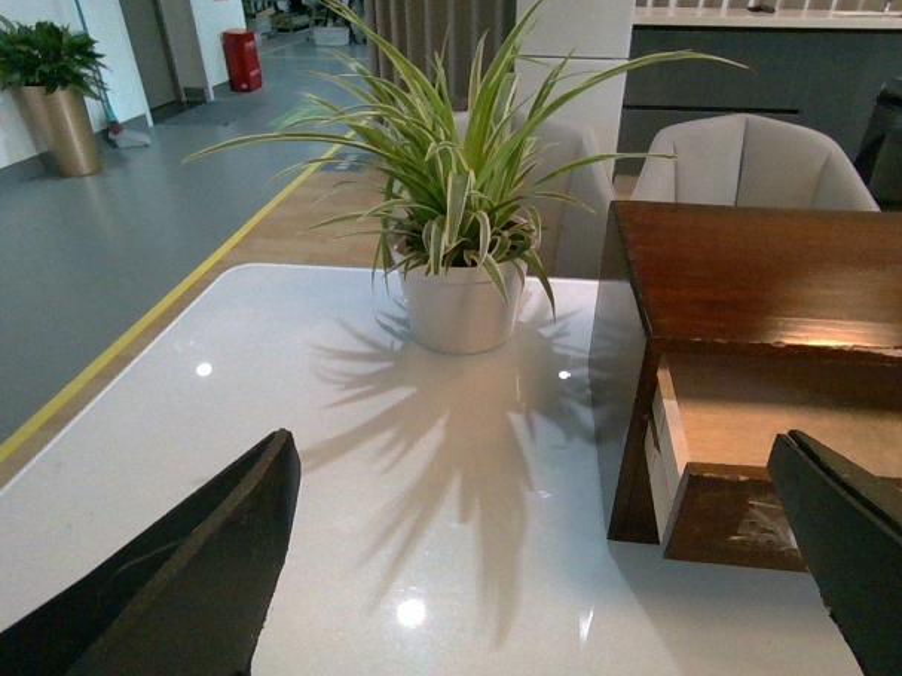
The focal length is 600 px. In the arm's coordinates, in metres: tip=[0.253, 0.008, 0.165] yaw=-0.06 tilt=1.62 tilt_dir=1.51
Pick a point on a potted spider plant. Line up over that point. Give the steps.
Potted spider plant: pixel (456, 222)
Going straight down, the gripper lands: below the picture
Gap right in the picture ≈ -0.020 m
Gap up in the picture ≈ 0.390 m
Picture right, in the arm's axes = (cos(yaw), sin(yaw)) = (cos(-0.06), sin(-0.06)) = (0.998, -0.060)
Picture up, in the arm's axes = (-sin(yaw), cos(yaw)) = (0.060, 0.998)
Move = gap right * picture right + gap up * picture up = -0.020 * (0.998, -0.060) + 0.390 * (0.060, 0.998) = (0.003, 0.390) m
New position = tip + move = (0.253, 0.008) + (0.003, 0.390) = (0.256, 0.398) m
Length of the move = sqrt(0.003^2 + 0.390^2) = 0.390 m
Lined up before moving (within 0.02 m)? 0.390 >= 0.02, so no
